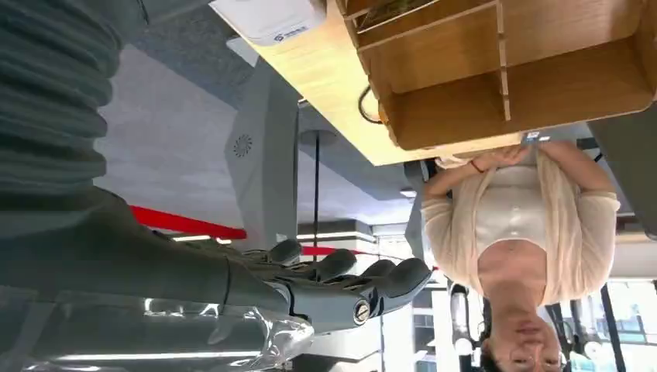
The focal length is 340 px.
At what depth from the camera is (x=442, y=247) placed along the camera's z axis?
39.88 inches

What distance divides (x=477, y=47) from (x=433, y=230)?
816mm

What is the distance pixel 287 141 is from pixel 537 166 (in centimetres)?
90.0

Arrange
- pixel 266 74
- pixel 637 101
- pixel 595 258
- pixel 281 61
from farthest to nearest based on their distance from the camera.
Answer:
pixel 266 74 → pixel 595 258 → pixel 281 61 → pixel 637 101

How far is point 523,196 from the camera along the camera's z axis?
3.053 feet

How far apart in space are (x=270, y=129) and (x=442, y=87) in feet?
3.446

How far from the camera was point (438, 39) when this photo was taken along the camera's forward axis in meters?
0.283

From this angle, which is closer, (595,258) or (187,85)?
(595,258)

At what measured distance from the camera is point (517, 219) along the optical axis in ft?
3.023

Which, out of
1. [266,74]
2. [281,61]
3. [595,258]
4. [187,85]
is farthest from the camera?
[187,85]

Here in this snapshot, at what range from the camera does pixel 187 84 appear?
5.932ft

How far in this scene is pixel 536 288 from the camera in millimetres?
870

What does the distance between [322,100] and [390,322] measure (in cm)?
530.0

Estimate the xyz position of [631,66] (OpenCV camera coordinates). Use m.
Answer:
(0.234, -0.095, 0.257)

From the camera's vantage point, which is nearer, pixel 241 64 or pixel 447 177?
pixel 447 177

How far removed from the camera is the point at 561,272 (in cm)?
85.8

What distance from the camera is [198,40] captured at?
150.2cm

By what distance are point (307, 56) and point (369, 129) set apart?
228 mm

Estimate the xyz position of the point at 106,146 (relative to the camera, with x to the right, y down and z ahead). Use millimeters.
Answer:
(-1701, -323, 2540)

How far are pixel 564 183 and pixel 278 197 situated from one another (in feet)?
3.017

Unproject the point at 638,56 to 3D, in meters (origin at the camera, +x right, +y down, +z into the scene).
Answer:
(0.237, -0.101, 0.255)

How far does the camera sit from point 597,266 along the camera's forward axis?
2.757 ft

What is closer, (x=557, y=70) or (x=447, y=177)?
(x=557, y=70)
